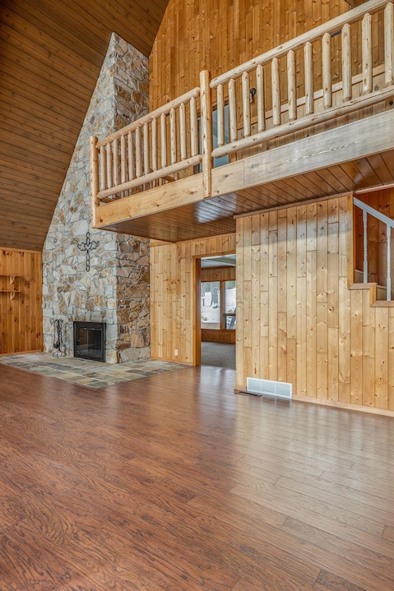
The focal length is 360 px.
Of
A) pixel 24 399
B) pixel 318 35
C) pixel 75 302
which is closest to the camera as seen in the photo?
pixel 318 35

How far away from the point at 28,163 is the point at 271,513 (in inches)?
293

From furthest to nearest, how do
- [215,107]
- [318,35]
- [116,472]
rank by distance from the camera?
1. [215,107]
2. [318,35]
3. [116,472]

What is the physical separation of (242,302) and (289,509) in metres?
2.90

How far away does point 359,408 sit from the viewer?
3623 millimetres

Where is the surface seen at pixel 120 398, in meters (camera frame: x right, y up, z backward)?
(-0.93, -1.26, -4.27)

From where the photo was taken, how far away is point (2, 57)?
19.5 feet

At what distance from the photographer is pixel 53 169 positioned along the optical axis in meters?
7.48

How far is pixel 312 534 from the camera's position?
5.51 feet

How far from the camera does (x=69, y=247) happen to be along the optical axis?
757 centimetres

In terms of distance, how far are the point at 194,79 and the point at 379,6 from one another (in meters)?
4.31

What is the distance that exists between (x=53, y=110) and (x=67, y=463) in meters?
6.57

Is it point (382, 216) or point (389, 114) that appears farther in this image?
point (382, 216)

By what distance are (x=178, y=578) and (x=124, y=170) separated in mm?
4338

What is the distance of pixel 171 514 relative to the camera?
1873 millimetres

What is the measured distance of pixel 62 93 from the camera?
678 cm

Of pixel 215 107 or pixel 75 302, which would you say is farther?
pixel 75 302

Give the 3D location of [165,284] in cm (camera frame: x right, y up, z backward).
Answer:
(-60, 18, -690)

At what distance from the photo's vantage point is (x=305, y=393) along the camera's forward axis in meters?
4.01

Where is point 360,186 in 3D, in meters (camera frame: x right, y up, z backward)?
(1.65, 1.09, -3.62)

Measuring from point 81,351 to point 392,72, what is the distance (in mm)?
6560

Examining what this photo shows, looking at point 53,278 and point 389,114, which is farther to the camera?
point 53,278

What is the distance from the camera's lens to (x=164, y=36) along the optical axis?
7132 millimetres
